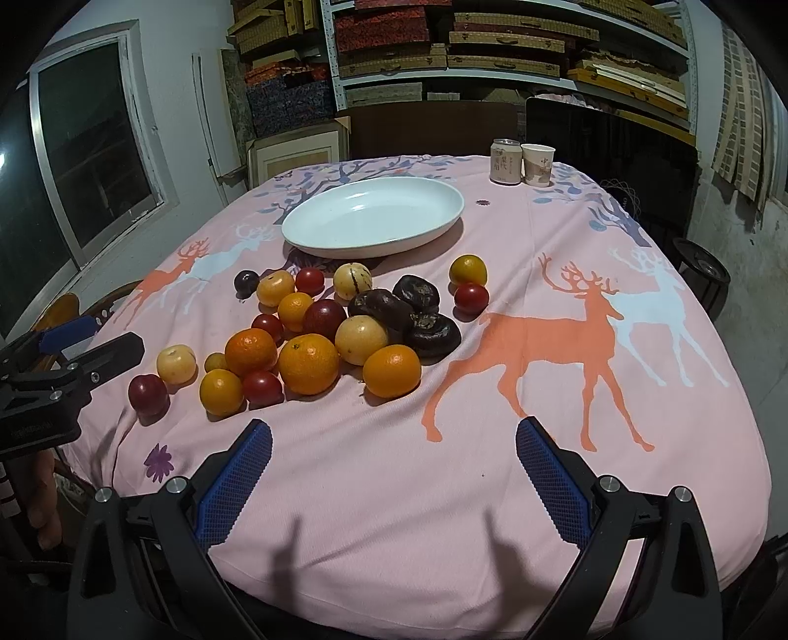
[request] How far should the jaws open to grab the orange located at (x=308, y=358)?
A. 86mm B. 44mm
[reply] B
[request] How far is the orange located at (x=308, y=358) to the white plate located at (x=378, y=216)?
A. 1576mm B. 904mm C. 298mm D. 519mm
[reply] C
